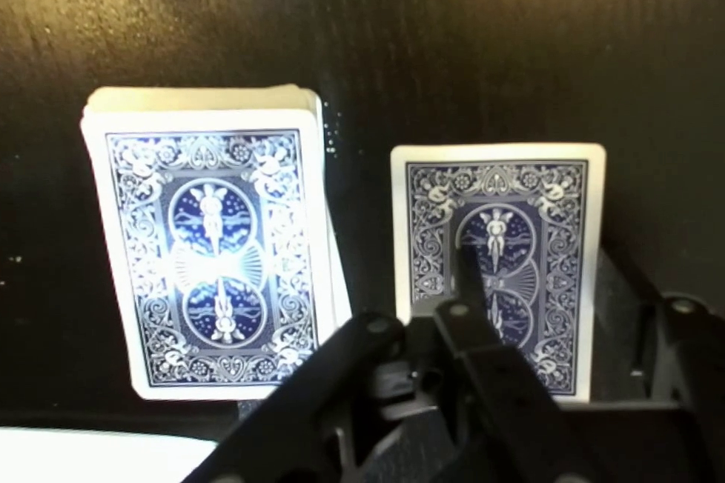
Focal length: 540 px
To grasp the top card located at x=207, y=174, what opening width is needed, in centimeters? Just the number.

6.5

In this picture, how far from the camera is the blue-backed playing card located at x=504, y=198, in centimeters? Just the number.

16.7

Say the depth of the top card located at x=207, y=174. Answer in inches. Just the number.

6.1

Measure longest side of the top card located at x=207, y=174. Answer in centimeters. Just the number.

9.1

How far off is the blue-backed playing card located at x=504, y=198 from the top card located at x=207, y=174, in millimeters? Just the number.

87

